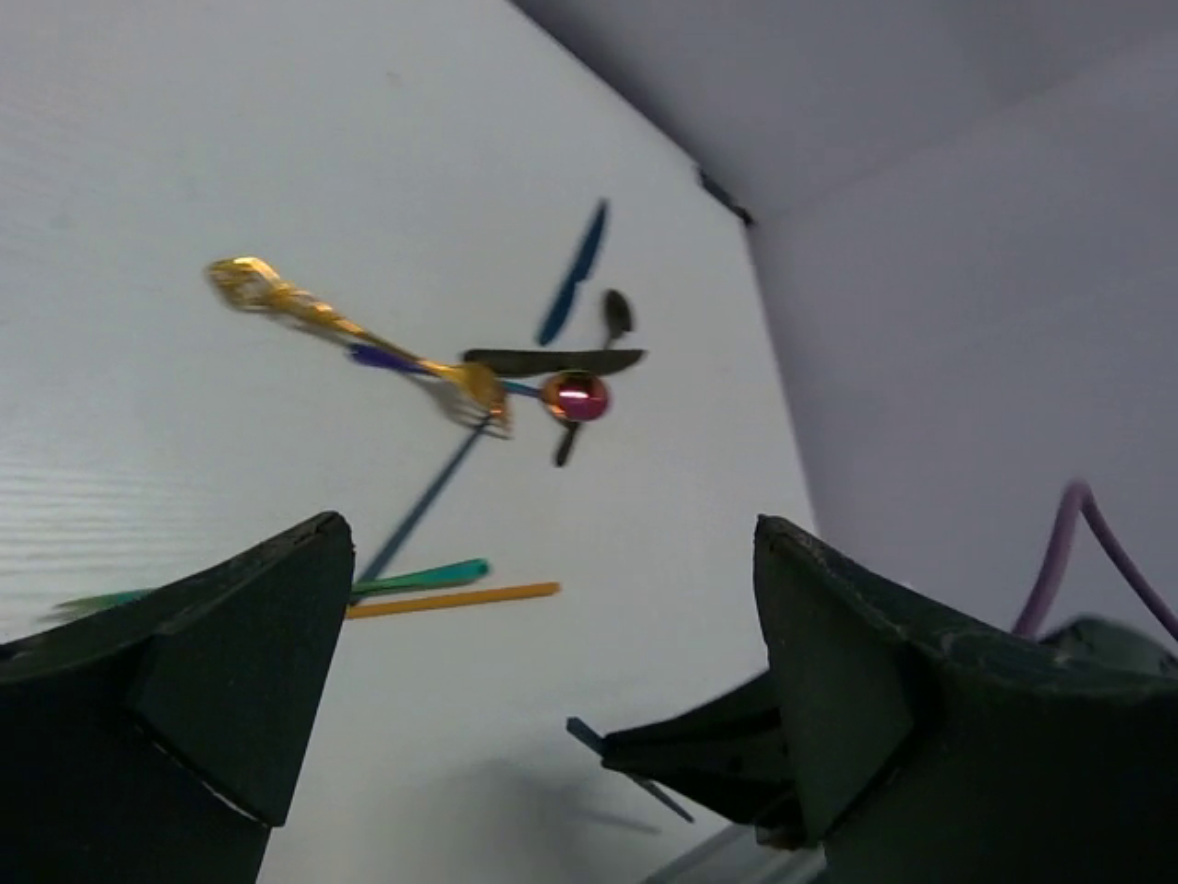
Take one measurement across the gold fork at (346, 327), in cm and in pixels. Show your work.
True size ~ 17.7 cm
Opposite edges: (211, 266), (504, 400)
Size in pixels = sqrt((504 - 211)**2 + (400 - 266)**2) = 322 px
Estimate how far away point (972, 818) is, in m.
0.067
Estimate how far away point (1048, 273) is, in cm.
79.8
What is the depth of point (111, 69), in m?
0.323
